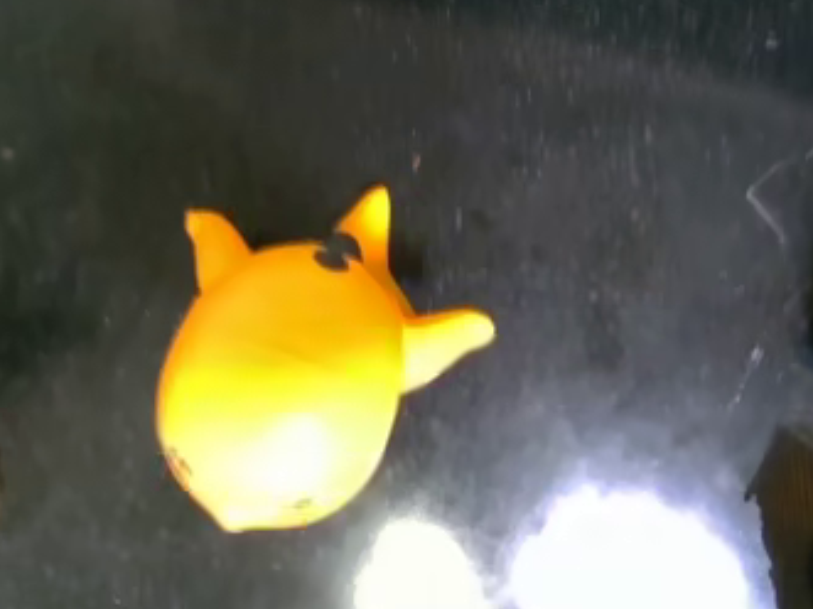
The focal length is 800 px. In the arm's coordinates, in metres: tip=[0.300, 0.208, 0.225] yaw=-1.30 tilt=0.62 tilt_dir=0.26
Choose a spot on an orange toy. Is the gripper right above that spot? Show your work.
Orange toy: pixel (293, 386)
Going straight down, the gripper lands at: (349, 443)
Gap right in the image ≈ -0.013 m
Gap up in the image ≈ 0.013 m
Image right, in the arm's axes = (cos(yaw), sin(yaw)) = (cos(-1.30), sin(-1.30)) = (0.267, -0.964)
Image up, in the arm's axes = (-sin(yaw), cos(yaw)) = (0.964, 0.267)
Move = gap right × image right + gap up × image up = -0.013 × (0.267, -0.964) + 0.013 × (0.964, 0.267) = (0.009, 0.016) m
Goal = tip + move = (0.300, 0.208) + (0.009, 0.016) = (0.309, 0.224) m
Distance to move = √(0.009² + 0.016²) = 0.018 m
Lined up (within 0.02 m)? 0.018 < 0.02, so yes
